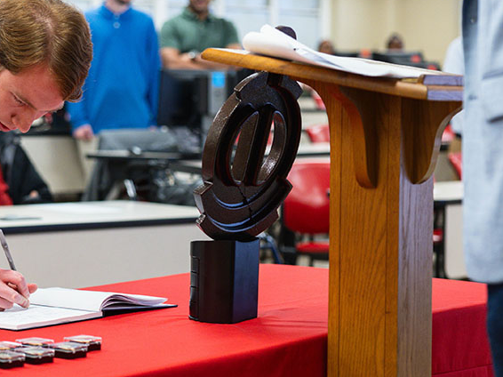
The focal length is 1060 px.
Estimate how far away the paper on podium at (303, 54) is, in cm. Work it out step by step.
Edges: (244, 35), (443, 74)
Actual size ≈ 28.4 cm
Size in pixels = √((443 - 244)² + (74 - 35)²) = 203 px
Depth = focal length · actual size / size in pixels = 1060 · 28.4 / 203 = 148.3 cm
